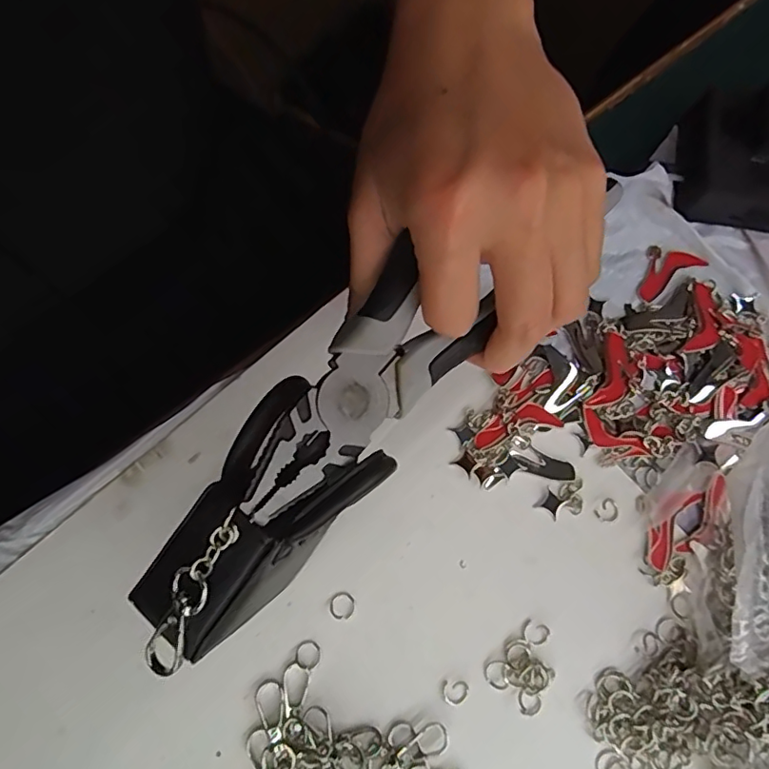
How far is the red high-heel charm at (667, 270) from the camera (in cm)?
32.0
